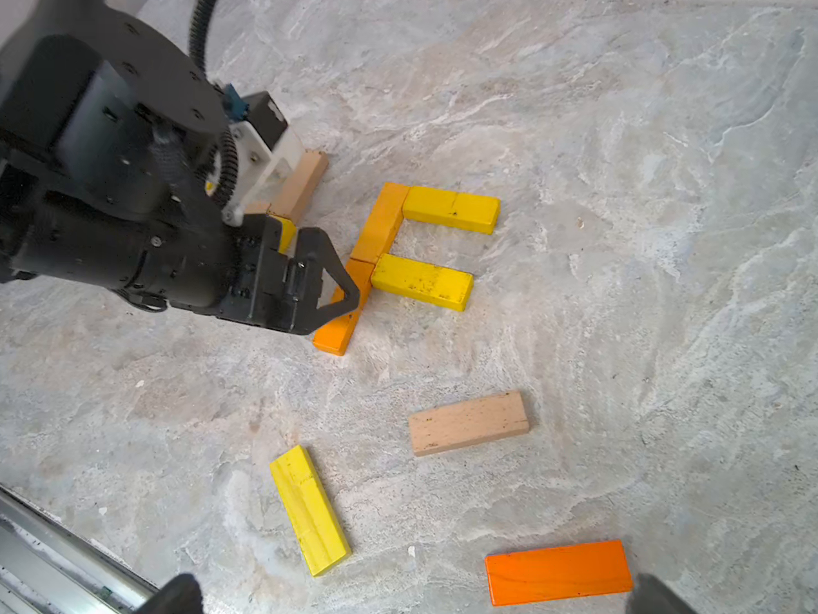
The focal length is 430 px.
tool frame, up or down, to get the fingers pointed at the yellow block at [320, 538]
down
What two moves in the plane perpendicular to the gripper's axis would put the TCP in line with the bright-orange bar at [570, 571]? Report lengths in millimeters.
right 105 mm, then down 162 mm
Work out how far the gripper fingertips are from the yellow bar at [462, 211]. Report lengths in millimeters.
360 mm
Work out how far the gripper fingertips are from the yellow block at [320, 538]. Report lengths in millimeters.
248 mm
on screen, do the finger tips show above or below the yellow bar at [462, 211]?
below
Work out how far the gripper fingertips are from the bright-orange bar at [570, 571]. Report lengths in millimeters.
234 mm
